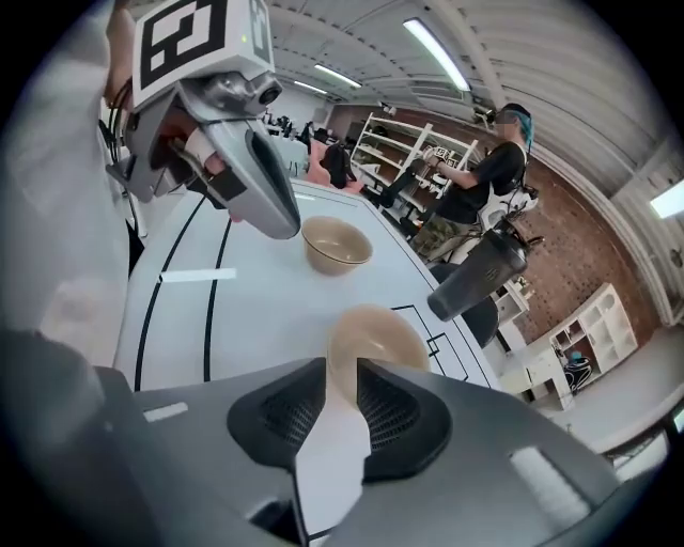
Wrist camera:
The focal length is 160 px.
- the surface at (429, 215) depth estimate: 2061 millimetres
- the surface at (211, 209) camera depth: 258 millimetres
- the surface at (454, 208)/the surface at (343, 154) closer to camera: the surface at (454, 208)
- estimated depth of the surface at (410, 262): 410 millimetres
- 3D dist the surface at (431, 171) to the surface at (429, 215): 1307 millimetres
- the surface at (431, 171) depth value: 2521 millimetres
- the surface at (378, 305) range from camera: 257 millimetres
- measured distance the surface at (378, 305) to the surface at (211, 209): 371 millimetres
